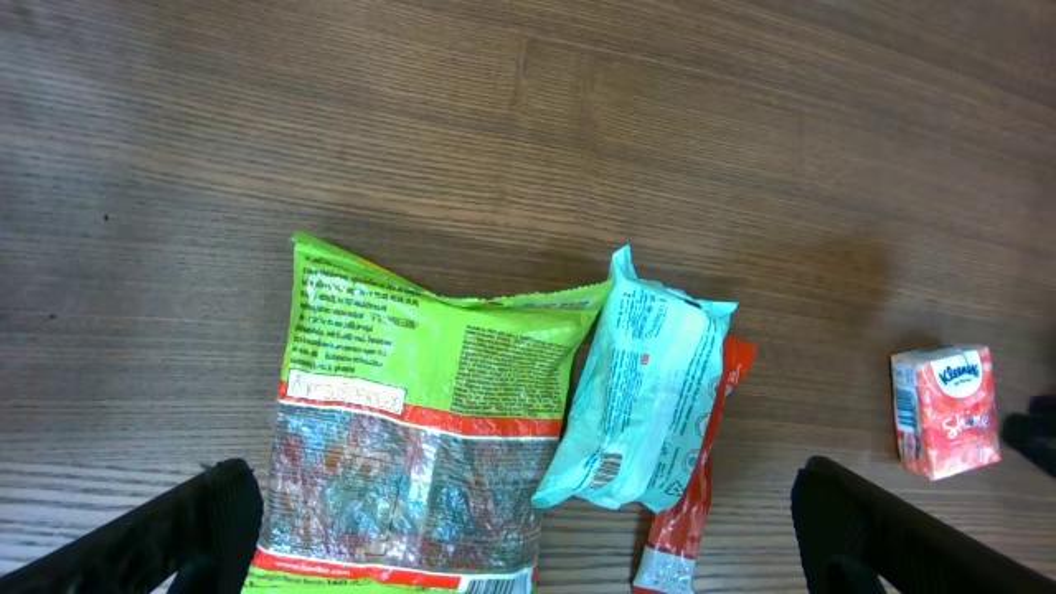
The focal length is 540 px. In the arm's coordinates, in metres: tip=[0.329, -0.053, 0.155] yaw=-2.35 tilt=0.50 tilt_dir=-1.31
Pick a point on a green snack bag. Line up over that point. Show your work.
Green snack bag: at (423, 386)
Where the gripper would land: (441, 365)
Error right in the image: about -0.008 m
Error up in the image: about -0.009 m
Image right, in the arm's axes = (cos(yaw), sin(yaw)) = (cos(-2.35), sin(-2.35)) = (-0.703, -0.711)
Image up, in the arm's axes = (-sin(yaw), cos(yaw)) = (0.711, -0.703)
Move = error right * image right + error up * image up = -0.008 * (-0.703, -0.711) + (-0.009) * (0.711, -0.703) = (-0.001, 0.012) m
Target = tip + move = (0.329, -0.053) + (-0.001, 0.012) = (0.328, -0.041) m
Distance to move = sqrt((-0.001)^2 + 0.012^2) = 0.012 m
Lined up already (within 0.02 m)? 0.012 < 0.02, so yes
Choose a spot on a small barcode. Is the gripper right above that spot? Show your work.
Small barcode: at (606, 471)
Where the gripper would land: (441, 365)
Error right in the image: about 0.075 m
Error up in the image: about -0.050 m
Image right, in the arm's axes = (cos(yaw), sin(yaw)) = (cos(-2.35), sin(-2.35)) = (-0.703, -0.711)
Image up, in the arm's axes = (-sin(yaw), cos(yaw)) = (0.711, -0.703)
Move = error right * image right + error up * image up = 0.075 * (-0.703, -0.711) + (-0.050) * (0.711, -0.703) = (-0.088, -0.018) m
Target = tip + move = (0.329, -0.053) + (-0.088, -0.018) = (0.241, -0.071) m
Distance to move = sqrt((-0.088)^2 + (-0.018)^2) = 0.090 m
Lined up (within 0.02 m)? 0.090 >= 0.02, so no
